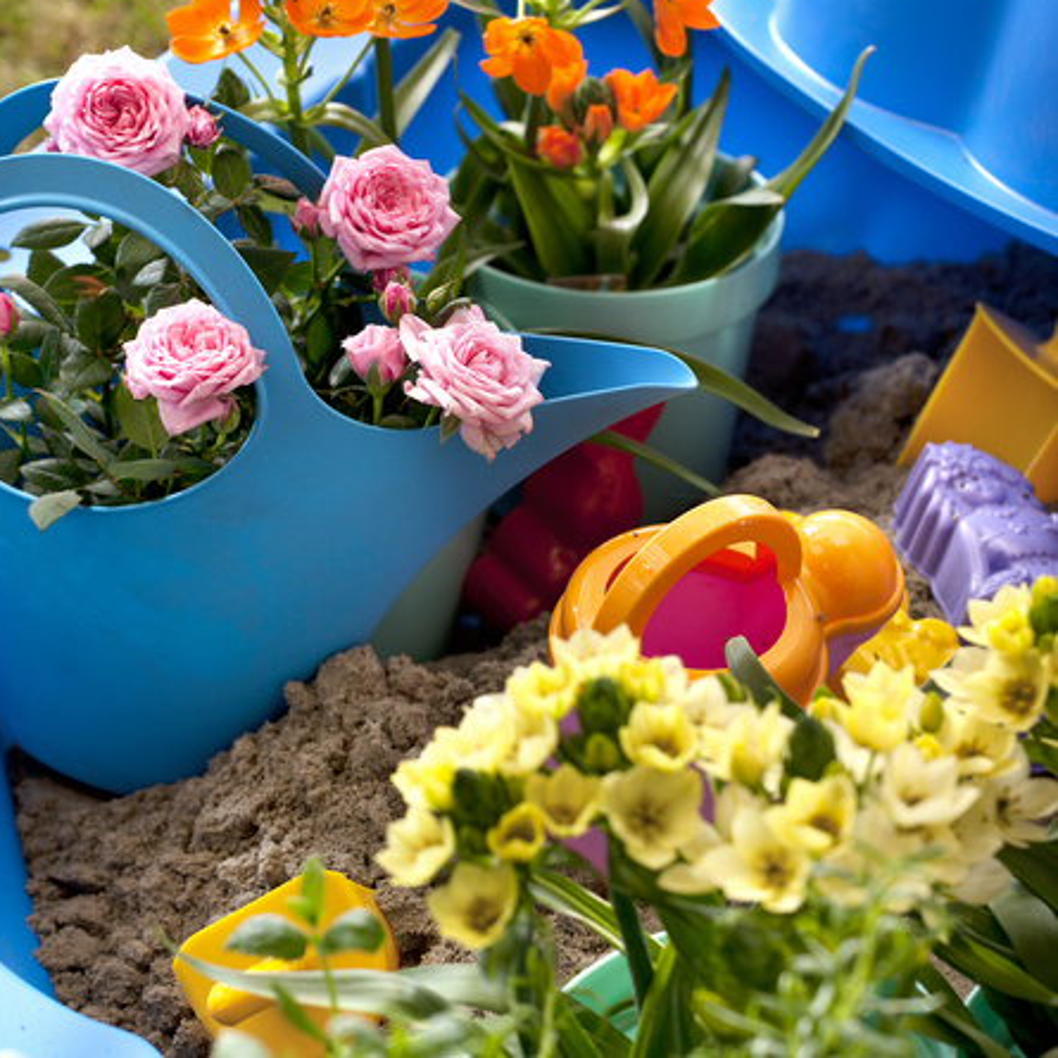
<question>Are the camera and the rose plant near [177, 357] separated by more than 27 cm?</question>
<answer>yes</answer>
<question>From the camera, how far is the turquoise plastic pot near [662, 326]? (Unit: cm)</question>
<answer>about 81.5 cm</answer>
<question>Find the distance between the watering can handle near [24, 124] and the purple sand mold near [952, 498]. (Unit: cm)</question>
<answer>about 38.2 cm</answer>
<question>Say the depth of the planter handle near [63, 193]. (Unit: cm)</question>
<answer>about 64.0 cm</answer>
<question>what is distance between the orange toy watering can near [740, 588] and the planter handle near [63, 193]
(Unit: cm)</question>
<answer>about 27.8 cm</answer>
